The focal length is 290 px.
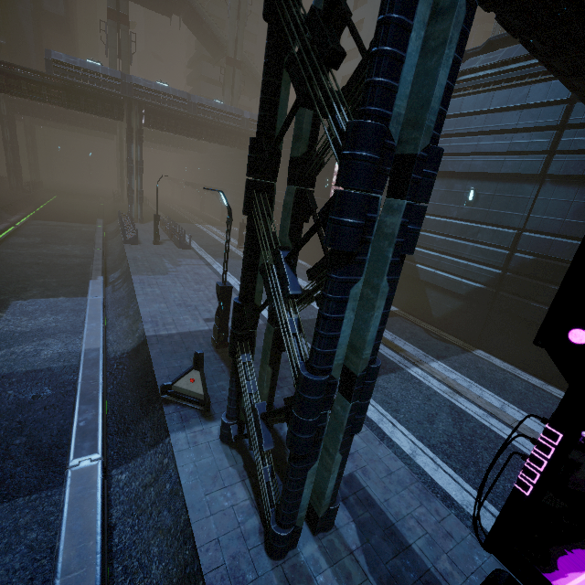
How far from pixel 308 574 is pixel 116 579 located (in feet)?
11.3

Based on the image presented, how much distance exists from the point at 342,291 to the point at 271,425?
5436 mm

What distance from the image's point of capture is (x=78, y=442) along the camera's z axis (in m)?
6.88

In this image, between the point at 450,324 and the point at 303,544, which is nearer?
the point at 303,544

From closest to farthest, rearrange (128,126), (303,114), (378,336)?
(378,336), (303,114), (128,126)

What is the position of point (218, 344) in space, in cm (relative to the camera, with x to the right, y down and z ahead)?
(-276, 191, 1084)

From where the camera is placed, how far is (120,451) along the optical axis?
7520 millimetres

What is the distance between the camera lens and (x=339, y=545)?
538cm

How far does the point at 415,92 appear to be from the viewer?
334 cm

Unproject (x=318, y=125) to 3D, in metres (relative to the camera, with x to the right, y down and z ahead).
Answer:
(0.48, -3.07, 5.39)

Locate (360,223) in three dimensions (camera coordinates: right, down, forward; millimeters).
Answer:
(750, -760, 3221)

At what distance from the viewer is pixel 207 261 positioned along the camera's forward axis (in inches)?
881

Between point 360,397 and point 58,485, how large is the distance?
7207mm

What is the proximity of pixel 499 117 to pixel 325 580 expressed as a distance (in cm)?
1809

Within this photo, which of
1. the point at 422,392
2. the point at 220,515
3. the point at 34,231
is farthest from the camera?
the point at 34,231

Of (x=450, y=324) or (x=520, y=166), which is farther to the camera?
(x=450, y=324)

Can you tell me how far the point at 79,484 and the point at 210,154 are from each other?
53424mm

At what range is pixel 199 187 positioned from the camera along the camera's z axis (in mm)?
53094

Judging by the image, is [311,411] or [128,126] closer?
[311,411]

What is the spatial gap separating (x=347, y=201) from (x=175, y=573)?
6.67 meters

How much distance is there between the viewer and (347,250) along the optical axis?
3281 mm

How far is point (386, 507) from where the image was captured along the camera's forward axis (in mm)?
6203

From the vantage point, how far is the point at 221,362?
403 inches
